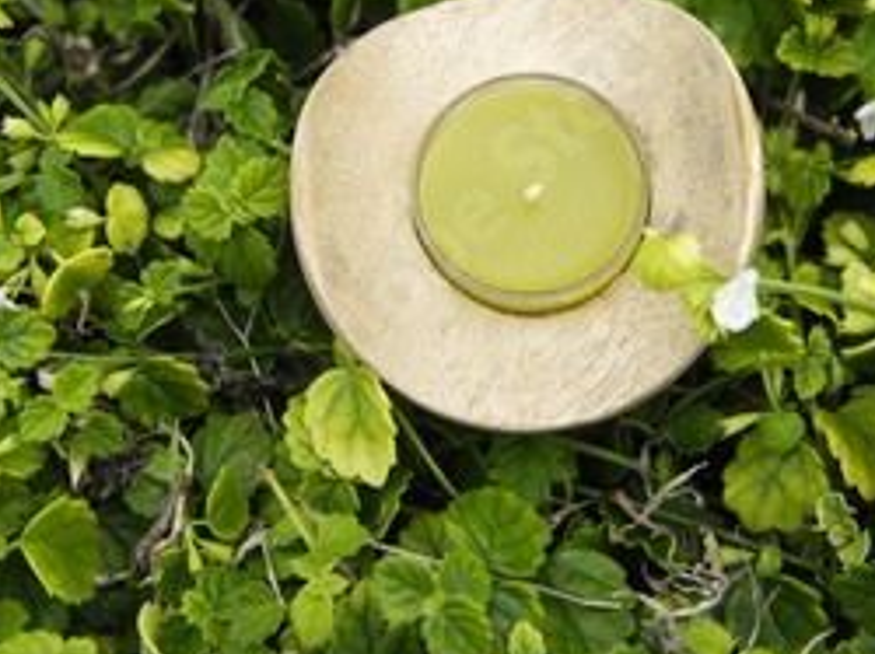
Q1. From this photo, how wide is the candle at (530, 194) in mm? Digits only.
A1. 40

